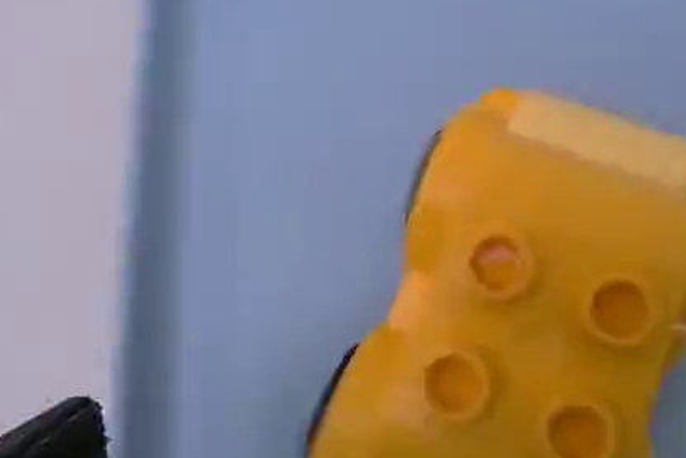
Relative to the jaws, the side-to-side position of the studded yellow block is nine millimetres to the right.
